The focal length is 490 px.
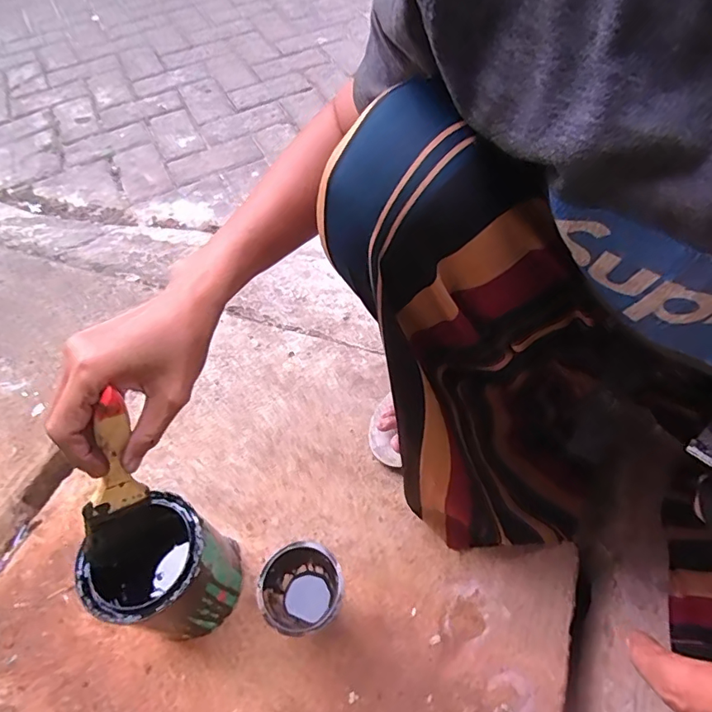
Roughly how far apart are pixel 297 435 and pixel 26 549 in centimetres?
30.8

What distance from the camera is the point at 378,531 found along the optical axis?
1.689 feet

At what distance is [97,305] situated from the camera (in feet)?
2.31

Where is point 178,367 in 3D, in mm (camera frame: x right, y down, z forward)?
(-111, 7, 308)

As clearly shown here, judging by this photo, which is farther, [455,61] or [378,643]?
[378,643]

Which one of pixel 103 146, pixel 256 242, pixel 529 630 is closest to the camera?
pixel 256 242

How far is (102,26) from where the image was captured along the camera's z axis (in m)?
1.44

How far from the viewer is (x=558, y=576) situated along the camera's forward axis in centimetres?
47.7

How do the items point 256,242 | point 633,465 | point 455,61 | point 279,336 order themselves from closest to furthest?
point 455,61 → point 256,242 → point 633,465 → point 279,336

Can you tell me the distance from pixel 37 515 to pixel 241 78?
1112 millimetres

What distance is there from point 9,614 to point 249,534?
0.24 metres

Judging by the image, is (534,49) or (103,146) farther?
(103,146)

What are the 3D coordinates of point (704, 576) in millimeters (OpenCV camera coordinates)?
(299, 189, 423)

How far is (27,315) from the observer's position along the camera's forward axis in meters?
0.70

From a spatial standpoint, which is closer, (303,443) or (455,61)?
(455,61)

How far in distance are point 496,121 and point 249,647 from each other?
1.584 ft

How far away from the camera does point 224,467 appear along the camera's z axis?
1.858 ft

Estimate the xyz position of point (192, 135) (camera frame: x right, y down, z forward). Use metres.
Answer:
(-0.368, -0.496, 1.107)

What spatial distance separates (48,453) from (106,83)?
1080 mm

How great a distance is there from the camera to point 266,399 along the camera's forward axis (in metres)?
0.61

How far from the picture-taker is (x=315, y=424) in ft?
1.92

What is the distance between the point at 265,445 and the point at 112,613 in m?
0.23

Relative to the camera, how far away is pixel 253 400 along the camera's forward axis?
612 millimetres
